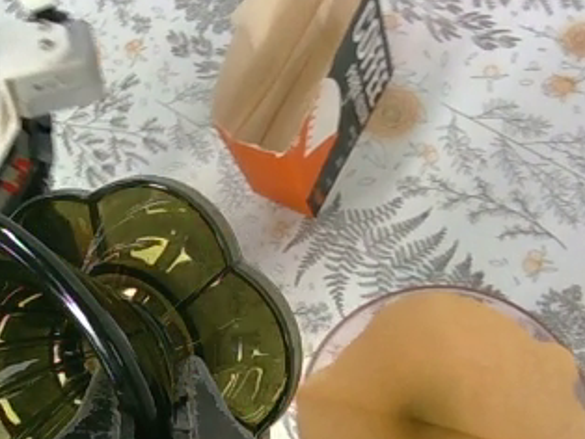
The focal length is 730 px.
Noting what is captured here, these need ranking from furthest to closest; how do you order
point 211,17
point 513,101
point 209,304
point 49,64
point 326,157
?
point 211,17 > point 513,101 > point 326,157 > point 49,64 > point 209,304

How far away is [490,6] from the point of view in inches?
23.55

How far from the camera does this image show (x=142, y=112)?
0.623 meters

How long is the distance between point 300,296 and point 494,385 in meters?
0.244

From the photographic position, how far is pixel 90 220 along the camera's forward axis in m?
0.177

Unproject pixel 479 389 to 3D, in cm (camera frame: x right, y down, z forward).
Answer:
(8.1, 7.5, 33.0)

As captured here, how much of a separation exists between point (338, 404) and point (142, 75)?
39.8cm

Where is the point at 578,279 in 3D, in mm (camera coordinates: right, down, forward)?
(189, 42, 525)

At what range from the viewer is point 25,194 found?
1.117 feet

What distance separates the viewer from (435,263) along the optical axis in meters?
0.544

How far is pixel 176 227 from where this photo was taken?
177 mm

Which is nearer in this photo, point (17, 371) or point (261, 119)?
point (17, 371)

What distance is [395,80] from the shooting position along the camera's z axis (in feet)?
1.943

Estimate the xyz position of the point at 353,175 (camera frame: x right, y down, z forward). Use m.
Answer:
(0.043, -0.032, 0.574)

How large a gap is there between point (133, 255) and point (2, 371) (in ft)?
0.170

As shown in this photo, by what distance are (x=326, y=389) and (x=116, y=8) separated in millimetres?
468

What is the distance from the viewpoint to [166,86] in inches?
24.68

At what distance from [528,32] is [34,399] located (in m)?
0.500

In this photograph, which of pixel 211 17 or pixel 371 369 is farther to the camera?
pixel 211 17

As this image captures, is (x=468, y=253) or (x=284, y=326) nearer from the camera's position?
(x=284, y=326)

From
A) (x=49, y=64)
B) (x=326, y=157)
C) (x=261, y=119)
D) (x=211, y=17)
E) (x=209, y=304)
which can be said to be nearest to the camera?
(x=209, y=304)

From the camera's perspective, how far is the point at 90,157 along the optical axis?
2.028ft

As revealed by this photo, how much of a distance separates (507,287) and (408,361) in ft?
0.713
